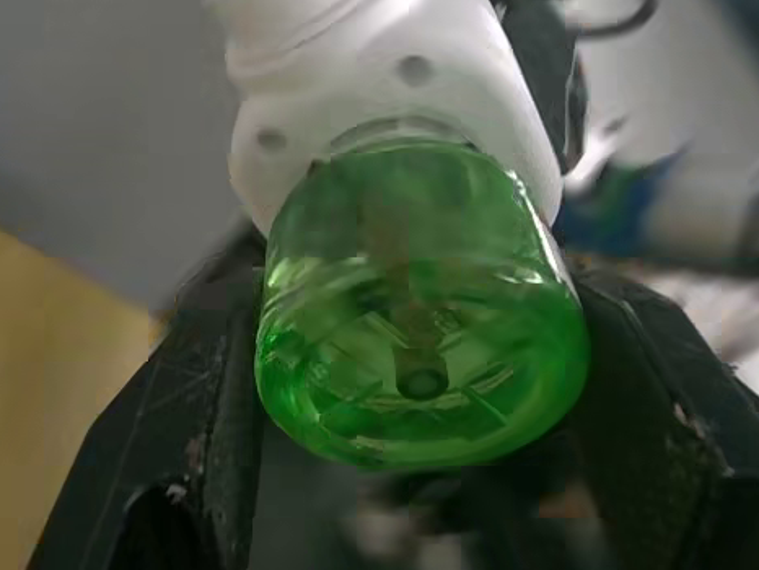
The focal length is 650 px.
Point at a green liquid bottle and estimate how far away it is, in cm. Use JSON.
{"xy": [424, 341], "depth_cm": 7.8}
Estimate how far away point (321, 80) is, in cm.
10.3
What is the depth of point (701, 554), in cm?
6.1
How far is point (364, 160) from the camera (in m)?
0.092
